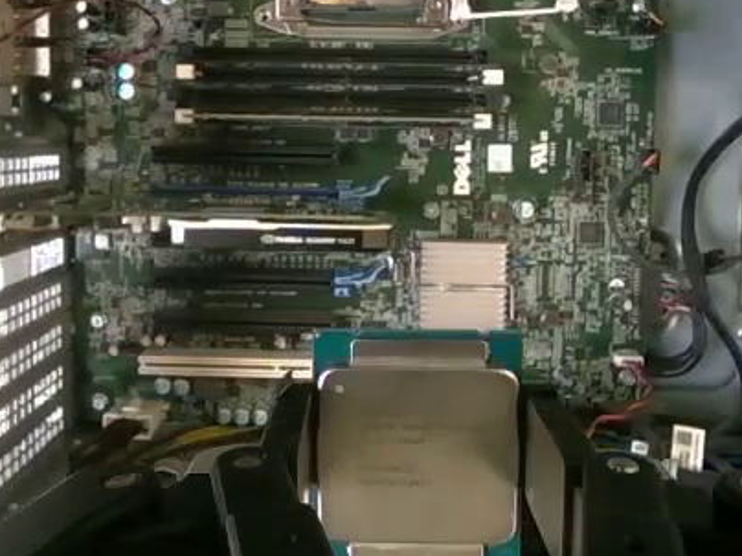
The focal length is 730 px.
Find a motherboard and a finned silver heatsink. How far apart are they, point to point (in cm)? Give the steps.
Motherboard: pixel (353, 101), depth ≈ 35.2 cm
Finned silver heatsink: pixel (463, 272), depth ≈ 35.4 cm
Difference across the image ≈ 9.9 cm
Depth difference = 35.4 − 35.2 = 0.2 cm
Distance = √(difference across the image² + depth difference²) = √(9.9² + 0.2²) = 9.9 cm
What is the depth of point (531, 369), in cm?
36.4
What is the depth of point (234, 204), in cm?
35.6
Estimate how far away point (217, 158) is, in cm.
35.3
